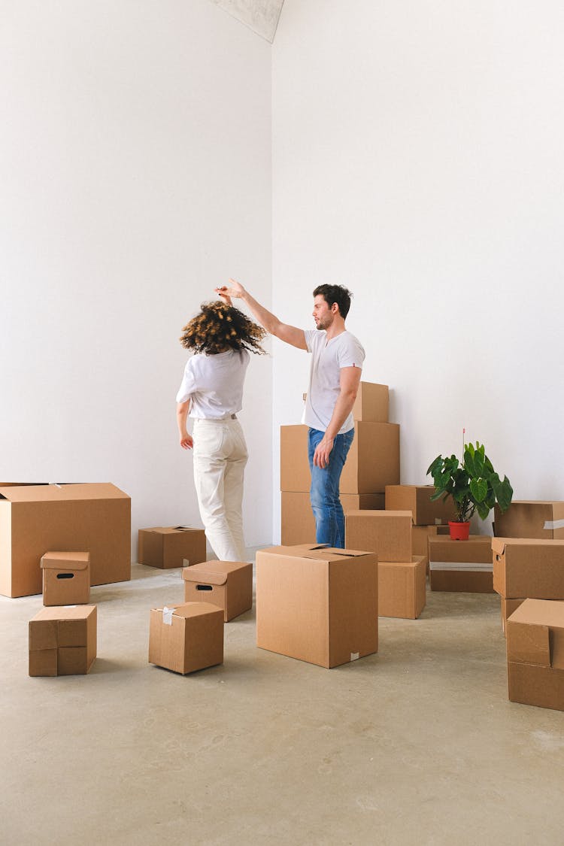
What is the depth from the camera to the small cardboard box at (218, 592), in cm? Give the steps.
Edges: (184, 591), (253, 591)
Physical size across the line of sight: about 26.2 cm
Size in pixels = 253 - 184 = 69 px
Focal length: about 650 px
Depth = focal length * physical size / size in pixels = 650 * 26.2 / 69 = 246.8 cm
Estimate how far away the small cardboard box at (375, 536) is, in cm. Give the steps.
Edges: (345, 536), (412, 536)
Physical size across the line of sight: about 26.0 cm
Size in pixels = 412 - 345 = 67 px
Depth = focal length * physical size / size in pixels = 650 * 26.0 / 67 = 252.2 cm
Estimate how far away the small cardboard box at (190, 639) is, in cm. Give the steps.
Edges: (148, 638), (224, 638)
Physical size across the line of sight: about 21.9 cm
Size in pixels = 224 - 148 = 76 px
Depth = focal length * physical size / size in pixels = 650 * 21.9 / 76 = 187.3 cm
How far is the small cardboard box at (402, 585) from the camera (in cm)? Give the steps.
Edges: (415, 558), (415, 619)
Physical size across the line of sight: about 23.7 cm
Size in pixels = 619 - 558 = 61 px
Depth = focal length * physical size / size in pixels = 650 * 23.7 / 61 = 252.5 cm
